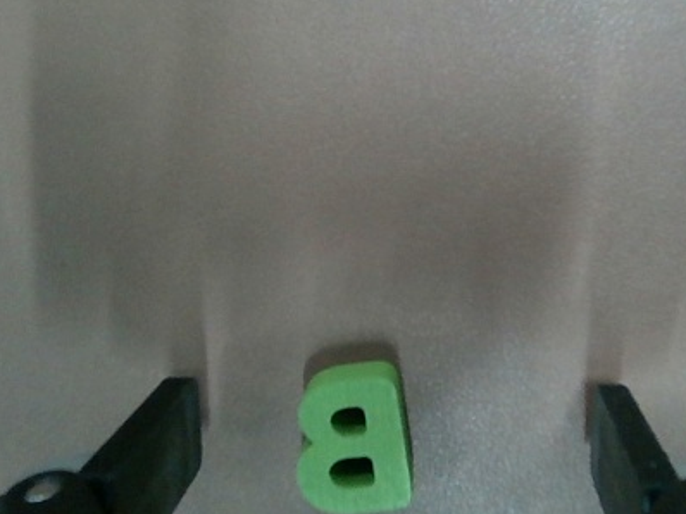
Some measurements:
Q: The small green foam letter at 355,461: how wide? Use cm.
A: 2.3
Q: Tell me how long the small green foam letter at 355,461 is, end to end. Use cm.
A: 3.2
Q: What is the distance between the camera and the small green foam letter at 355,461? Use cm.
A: 15.0
